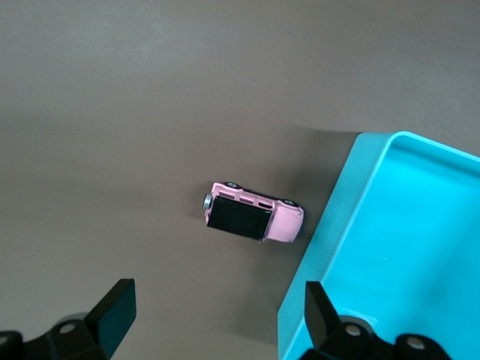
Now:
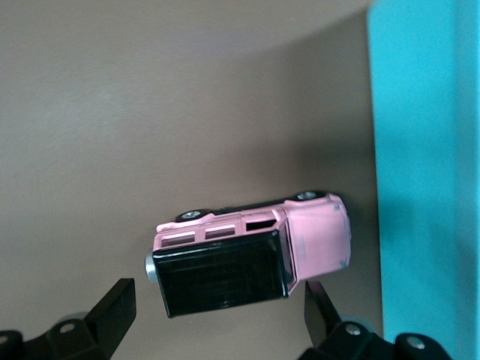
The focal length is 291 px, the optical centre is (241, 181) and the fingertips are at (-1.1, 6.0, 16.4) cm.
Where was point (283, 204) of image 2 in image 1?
[276, 201]
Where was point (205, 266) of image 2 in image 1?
[235, 211]
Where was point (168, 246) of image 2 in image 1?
[222, 195]
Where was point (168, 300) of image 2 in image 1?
[212, 220]
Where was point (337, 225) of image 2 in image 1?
[296, 222]
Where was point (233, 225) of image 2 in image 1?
[252, 199]
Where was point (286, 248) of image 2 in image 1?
[270, 220]
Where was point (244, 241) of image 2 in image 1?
[256, 209]
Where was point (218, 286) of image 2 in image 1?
[235, 222]
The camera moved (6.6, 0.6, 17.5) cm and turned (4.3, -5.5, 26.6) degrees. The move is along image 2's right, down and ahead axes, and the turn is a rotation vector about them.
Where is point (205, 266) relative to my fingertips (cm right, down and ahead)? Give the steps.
In image 1: (235, 211)
Lens distortion: small
With the camera's turn undone = (235, 211) rotated by (-4.3, 5.5, -26.6) degrees = (281, 226)
Disparity in x = 281 − 205 = 76 px
Pixels from centre = 281 − 241 = 40 px
Depth = (focal length × move right − pixels from centre × move ahead) ÷ disparity = (291 × 6.6 − 40 × 17.5) ÷ 76 = (1920.6 − 700) ÷ 76 = 1220.6 ÷ 76 = 16.1 cm
Right of the camera = (x − centre x) × depth ÷ focal length = (205 − 241) × 16.1 ÷ 291 = -2.0 cm
Down from the camera = (y − centre y) × depth ÷ focal length = (266 − 181) × 16.1 ÷ 291 = 4.7 cm
From the fingertips = (right, down, depth) − fingertips = (-2.0, 4.7, 16.1) − (-1.1, 6.0, 16.4) = (-0.9, -1.3, -0.3) cm
Between the fingers? maybe
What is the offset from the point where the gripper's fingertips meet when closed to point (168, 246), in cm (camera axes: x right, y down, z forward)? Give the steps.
In image 1: (222, 195)
Lens distortion: small
With the camera's turn undone = (222, 195) rotated by (-4.3, 5.5, -26.6) degrees = (262, 217)
Disparity in x = 262 − 168 = 94 px
Pixels from centre = 262 − 241 = 21 px
Depth = (focal length × move right − pixels from centre × move ahead) ÷ disparity = (291 × 6.6 − 21 × 17.5) ÷ 94 = (1920.6 − 367.5) ÷ 94 = 1553.1 ÷ 94 = 16.5 cm
Right of the camera = (x − centre x) × depth ÷ focal length = (168 − 241) × 16.5 ÷ 291 = -4.1 cm
Down from the camera = (y − centre y) × depth ÷ focal length = (246 − 181) × 16.5 ÷ 291 = 3.7 cm
From the fingertips = (right, down, depth) − fingertips = (-4.1, 3.7, 16.5) − (-1.1, 6.0, 16.4) = (-3.0, -2.3, 0.1) cm
Between the fingers? no
